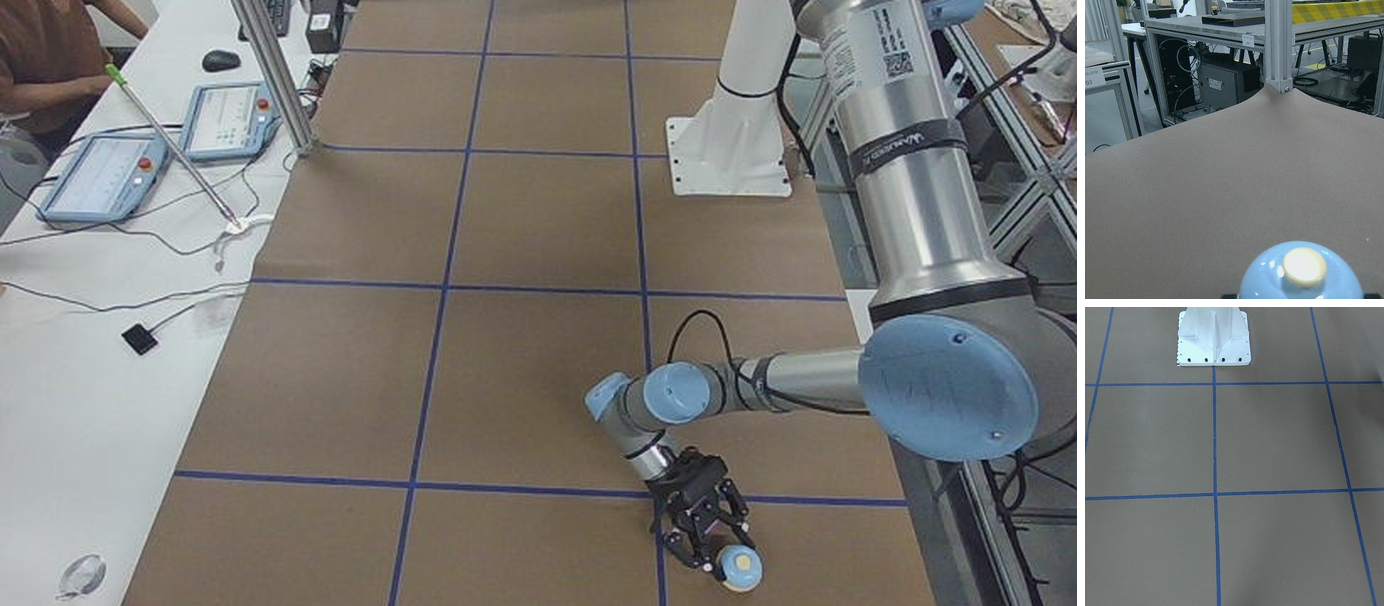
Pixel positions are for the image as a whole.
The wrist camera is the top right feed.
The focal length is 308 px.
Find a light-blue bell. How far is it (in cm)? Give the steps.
Position in the image: (1302, 272)
Endpoints: (1247, 269), (1351, 269)
Apparent size = 1351 - 1247 = 104 px
True size ≈ 5.3 cm
Distance from the camera = focal length × true size / apparent size = 308 × 5.3 / 104 = 15.7 cm
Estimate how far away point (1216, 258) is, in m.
0.216
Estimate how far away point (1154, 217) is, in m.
0.257
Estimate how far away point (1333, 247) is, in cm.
22.4
